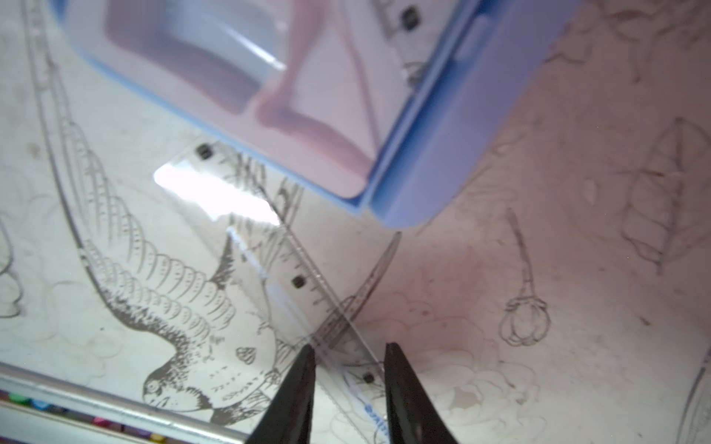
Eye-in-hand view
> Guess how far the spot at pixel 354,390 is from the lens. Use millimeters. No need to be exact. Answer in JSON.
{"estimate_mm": 107}
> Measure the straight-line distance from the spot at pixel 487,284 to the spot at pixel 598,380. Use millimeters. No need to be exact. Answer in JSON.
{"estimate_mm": 70}
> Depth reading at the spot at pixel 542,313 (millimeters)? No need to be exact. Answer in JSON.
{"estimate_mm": 96}
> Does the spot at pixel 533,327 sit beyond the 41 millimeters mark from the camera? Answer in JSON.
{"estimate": true}
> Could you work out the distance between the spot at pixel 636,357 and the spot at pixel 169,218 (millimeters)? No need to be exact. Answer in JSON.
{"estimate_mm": 187}
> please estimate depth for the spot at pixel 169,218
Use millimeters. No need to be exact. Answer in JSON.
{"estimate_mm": 85}
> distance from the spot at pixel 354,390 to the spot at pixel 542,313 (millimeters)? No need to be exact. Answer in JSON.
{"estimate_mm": 81}
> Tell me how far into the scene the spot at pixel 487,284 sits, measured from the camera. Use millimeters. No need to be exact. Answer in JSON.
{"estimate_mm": 92}
